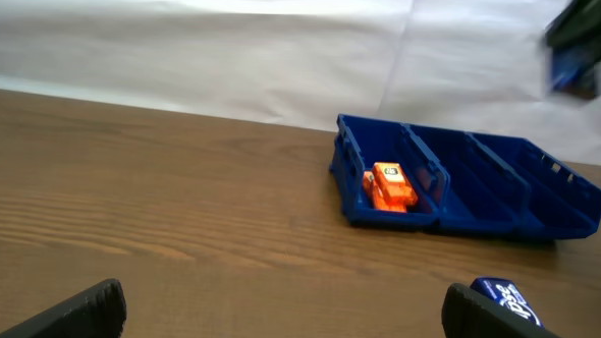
Lining my fingers up with the orange box located at (391, 180) takes a sideways move of 120 millimeters right.
Along the tool axis, the orange box located at (391, 180) sits beyond the tool tip by 298 millimeters.
The distance from the camera to the blue tray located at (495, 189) comes out to 413 millimeters.
The lateral correction needed for the blue tray is to the right.
